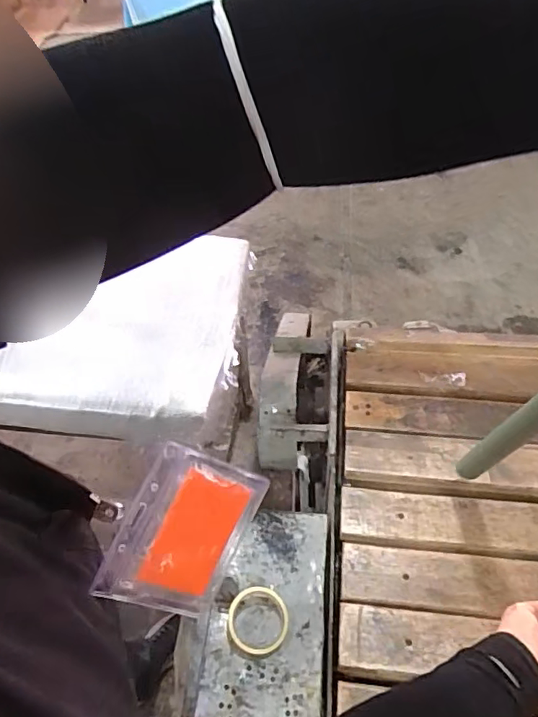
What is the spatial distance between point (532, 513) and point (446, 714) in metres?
0.570

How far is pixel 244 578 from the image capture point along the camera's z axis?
2.906ft

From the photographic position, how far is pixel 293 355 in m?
1.302

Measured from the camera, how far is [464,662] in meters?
0.441

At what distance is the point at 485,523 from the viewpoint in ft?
2.855

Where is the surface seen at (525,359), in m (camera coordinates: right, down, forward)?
(0.526, 0.002, 1.079)

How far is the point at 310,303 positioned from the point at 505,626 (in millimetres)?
1756

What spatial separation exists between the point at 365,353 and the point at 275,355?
247mm

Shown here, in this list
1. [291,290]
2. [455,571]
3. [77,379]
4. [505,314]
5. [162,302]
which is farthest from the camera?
[291,290]

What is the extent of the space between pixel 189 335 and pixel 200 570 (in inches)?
28.62

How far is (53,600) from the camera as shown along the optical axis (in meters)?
0.252

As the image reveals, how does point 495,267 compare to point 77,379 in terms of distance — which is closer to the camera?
point 77,379

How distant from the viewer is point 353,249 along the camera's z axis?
2219mm

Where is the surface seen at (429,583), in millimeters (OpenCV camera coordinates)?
(247, 347, 811)

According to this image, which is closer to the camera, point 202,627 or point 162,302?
point 202,627

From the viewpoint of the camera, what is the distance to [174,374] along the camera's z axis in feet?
3.287

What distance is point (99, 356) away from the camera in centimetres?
99.7

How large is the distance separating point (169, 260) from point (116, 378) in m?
0.286

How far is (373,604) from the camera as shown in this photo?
802mm

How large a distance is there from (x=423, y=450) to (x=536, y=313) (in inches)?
54.21

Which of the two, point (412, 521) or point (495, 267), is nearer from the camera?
point (412, 521)

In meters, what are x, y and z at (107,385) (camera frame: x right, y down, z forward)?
(-0.301, 0.050, 0.979)

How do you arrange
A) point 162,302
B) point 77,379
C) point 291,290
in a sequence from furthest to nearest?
1. point 291,290
2. point 162,302
3. point 77,379
